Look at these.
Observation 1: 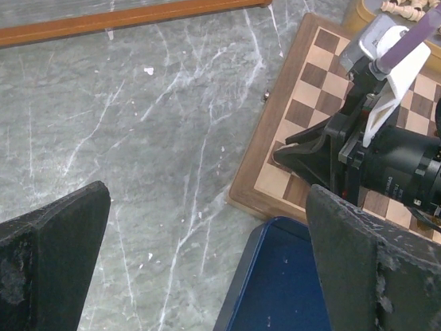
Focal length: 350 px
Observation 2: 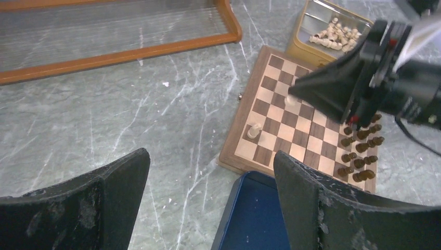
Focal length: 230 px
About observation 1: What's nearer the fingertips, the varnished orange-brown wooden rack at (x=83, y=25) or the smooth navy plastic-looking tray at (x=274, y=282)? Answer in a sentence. Considering the varnished orange-brown wooden rack at (x=83, y=25) and the smooth navy plastic-looking tray at (x=274, y=282), the one nearest the gripper tips turns out to be the smooth navy plastic-looking tray.
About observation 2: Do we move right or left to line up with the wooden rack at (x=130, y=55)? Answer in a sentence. Relative to the end effector, the wooden rack at (x=130, y=55) falls on the left.
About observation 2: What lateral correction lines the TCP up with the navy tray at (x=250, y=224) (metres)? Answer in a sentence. The side offset from the fingertips to the navy tray at (x=250, y=224) works out to 0.056 meters right.
